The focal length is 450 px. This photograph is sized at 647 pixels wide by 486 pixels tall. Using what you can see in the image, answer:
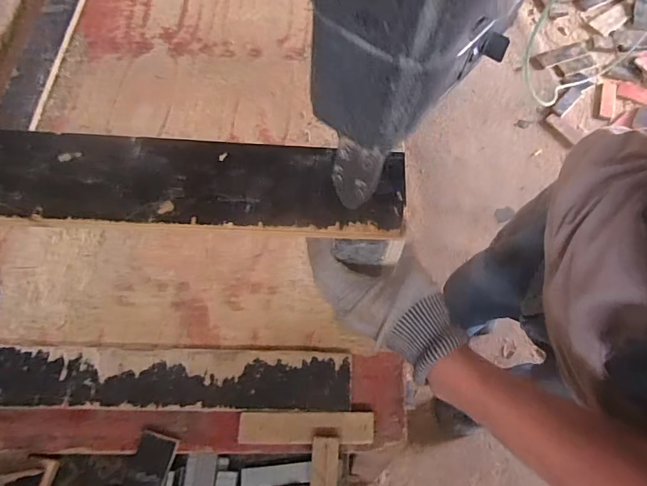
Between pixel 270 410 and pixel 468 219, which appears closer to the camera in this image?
pixel 270 410

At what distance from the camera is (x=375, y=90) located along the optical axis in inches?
8.27

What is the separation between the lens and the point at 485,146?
157.4cm

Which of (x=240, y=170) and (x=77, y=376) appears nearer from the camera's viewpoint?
(x=240, y=170)

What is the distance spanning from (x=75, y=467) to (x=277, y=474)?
27.7 centimetres

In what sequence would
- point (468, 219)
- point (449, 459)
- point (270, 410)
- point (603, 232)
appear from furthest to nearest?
point (468, 219)
point (449, 459)
point (270, 410)
point (603, 232)

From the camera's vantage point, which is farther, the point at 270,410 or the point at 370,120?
the point at 270,410

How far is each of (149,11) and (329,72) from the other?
3.152 ft

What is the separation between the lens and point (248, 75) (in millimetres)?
922

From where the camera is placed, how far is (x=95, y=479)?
2.234 feet

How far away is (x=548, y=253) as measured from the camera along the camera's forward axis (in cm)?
45.1

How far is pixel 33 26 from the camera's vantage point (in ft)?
3.240

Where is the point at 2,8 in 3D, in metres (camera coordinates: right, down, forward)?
(-0.655, -0.486, 1.017)

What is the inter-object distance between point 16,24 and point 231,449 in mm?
949

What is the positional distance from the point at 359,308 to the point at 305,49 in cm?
71.8

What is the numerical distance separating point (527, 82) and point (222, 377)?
1577 mm

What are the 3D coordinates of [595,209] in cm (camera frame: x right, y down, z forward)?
(25.4, -3.1, 39.0)

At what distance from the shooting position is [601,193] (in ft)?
1.298

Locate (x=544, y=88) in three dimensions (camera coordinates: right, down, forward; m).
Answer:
(0.861, -0.604, 1.639)

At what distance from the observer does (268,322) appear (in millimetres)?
734

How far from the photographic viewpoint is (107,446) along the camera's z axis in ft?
2.240

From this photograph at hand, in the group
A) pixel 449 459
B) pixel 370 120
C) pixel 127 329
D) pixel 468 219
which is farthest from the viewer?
pixel 468 219

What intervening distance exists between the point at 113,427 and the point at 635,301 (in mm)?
678
